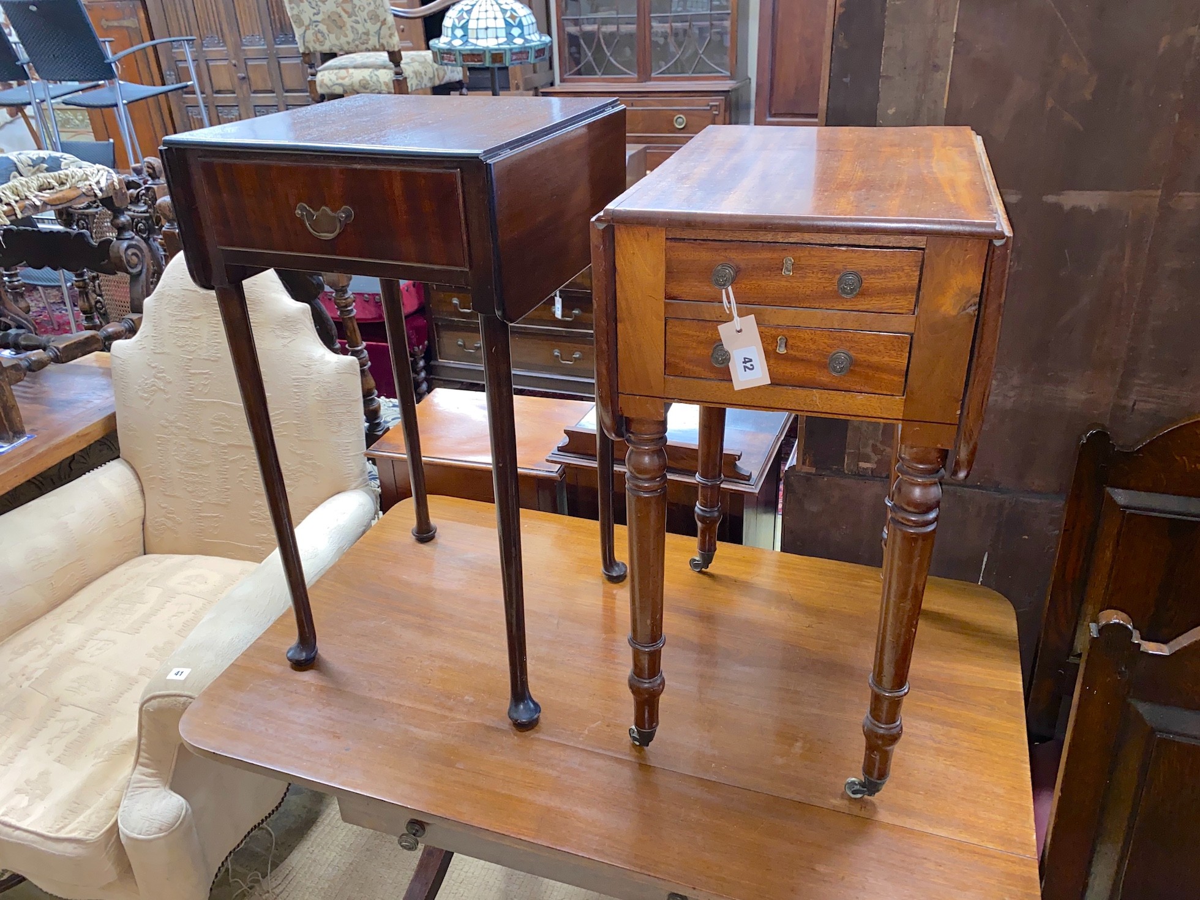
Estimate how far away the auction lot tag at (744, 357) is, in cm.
77.3
